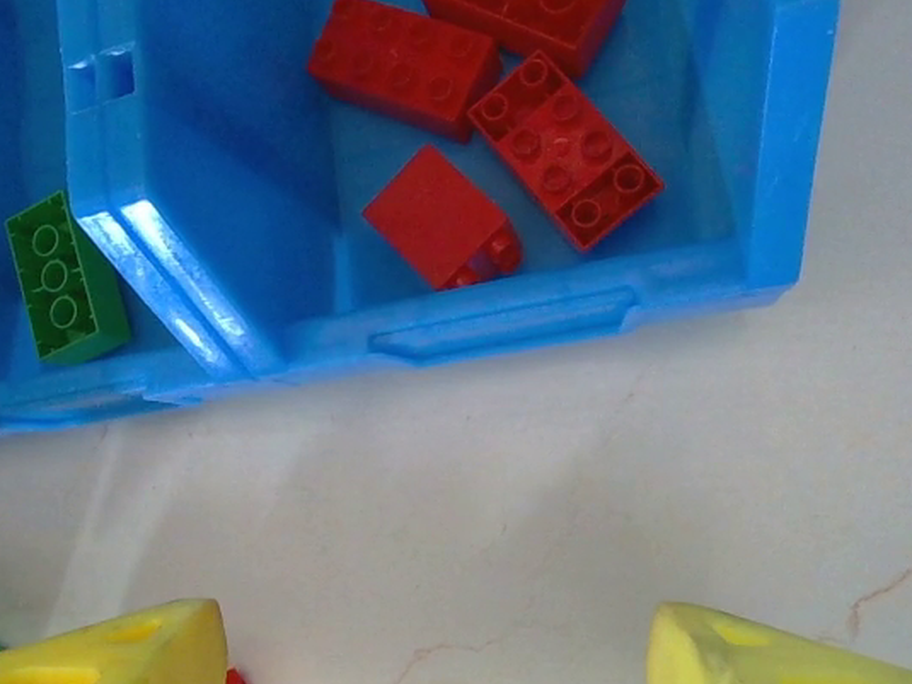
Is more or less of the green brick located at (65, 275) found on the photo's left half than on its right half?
More
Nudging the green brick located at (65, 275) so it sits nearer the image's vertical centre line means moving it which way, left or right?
Right
